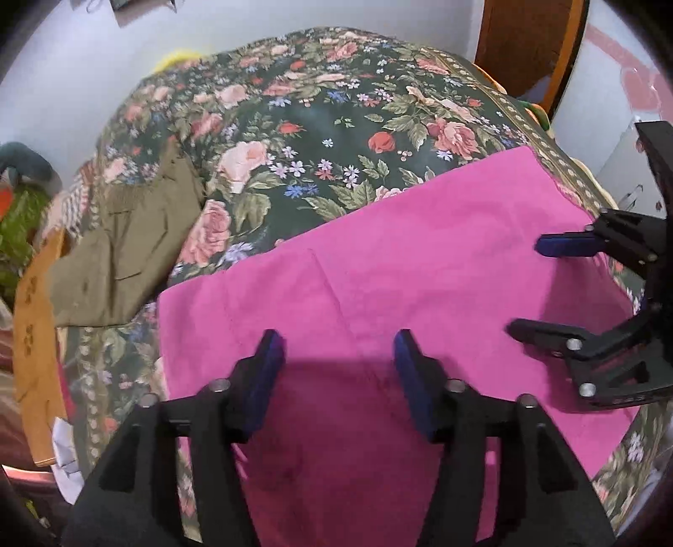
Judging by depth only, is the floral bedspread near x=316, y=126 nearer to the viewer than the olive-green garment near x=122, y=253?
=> yep
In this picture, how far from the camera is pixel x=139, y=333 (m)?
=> 0.220 m
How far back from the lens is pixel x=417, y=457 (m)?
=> 0.084 m
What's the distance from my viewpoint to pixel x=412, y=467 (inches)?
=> 3.2 in
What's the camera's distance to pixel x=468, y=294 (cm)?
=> 14.2 cm
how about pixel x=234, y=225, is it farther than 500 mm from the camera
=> nope
